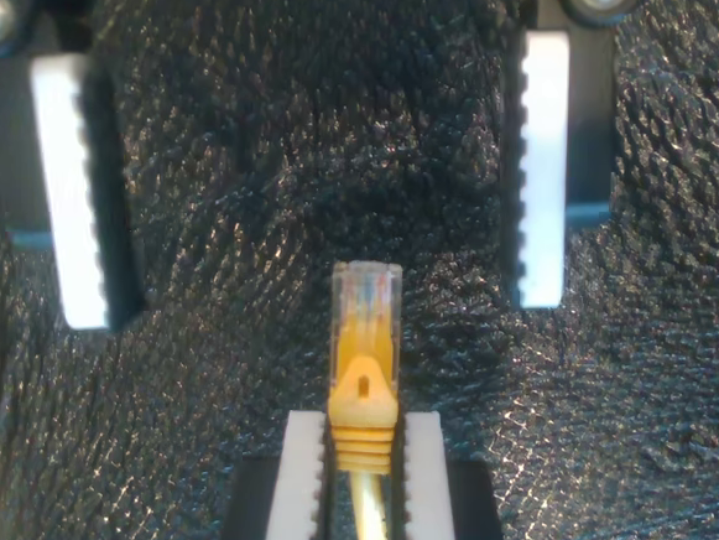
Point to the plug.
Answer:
(364, 335)

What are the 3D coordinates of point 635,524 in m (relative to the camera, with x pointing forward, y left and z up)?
(0.362, -0.132, -0.122)

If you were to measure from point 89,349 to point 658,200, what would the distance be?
304 millimetres

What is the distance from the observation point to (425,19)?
39.7 cm

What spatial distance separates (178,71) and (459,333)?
206 millimetres

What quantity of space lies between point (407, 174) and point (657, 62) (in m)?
0.137

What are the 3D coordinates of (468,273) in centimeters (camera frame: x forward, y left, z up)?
(38.4, -5.6, -0.2)

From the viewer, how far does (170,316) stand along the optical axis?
15.77 inches

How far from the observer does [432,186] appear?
15.39 inches

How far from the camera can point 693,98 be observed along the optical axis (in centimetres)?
37.8

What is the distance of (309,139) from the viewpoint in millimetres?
401

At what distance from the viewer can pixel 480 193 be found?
1.271ft

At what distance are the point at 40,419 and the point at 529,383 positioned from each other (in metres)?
0.256

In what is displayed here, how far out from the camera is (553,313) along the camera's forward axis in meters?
0.378

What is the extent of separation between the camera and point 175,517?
0.389 meters
